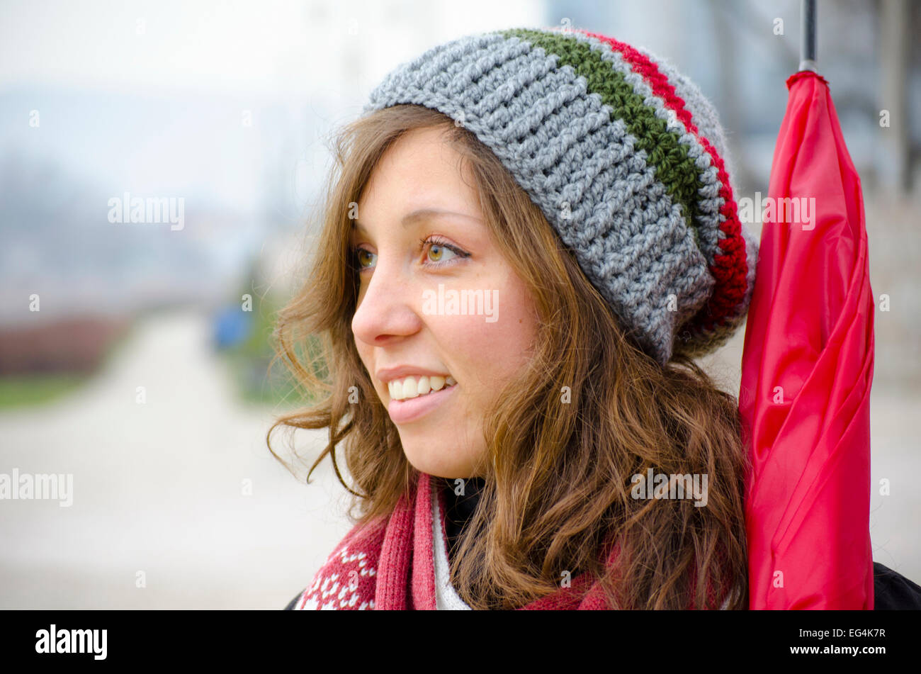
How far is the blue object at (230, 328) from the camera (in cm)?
427.0
